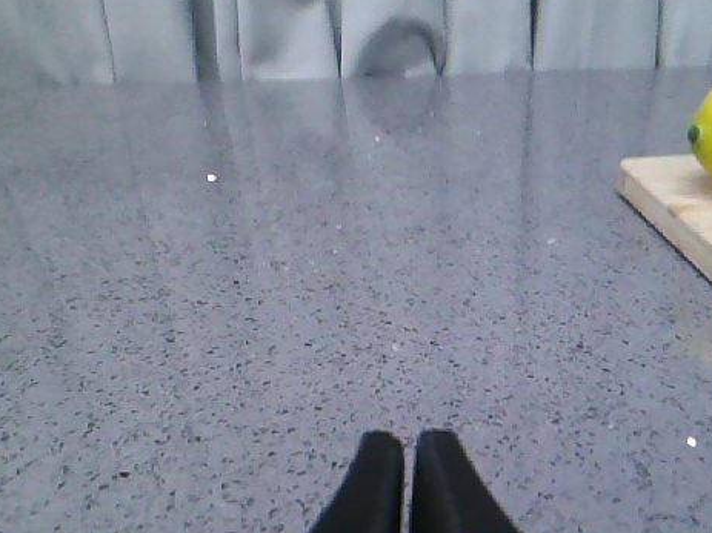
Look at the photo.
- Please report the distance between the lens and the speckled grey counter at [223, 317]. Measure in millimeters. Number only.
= 308
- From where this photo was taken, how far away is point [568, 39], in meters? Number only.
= 0.690
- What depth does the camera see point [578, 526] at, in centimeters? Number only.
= 19.6
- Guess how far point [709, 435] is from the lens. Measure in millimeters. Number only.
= 225
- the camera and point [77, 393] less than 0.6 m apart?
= Yes
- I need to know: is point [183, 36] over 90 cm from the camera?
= No
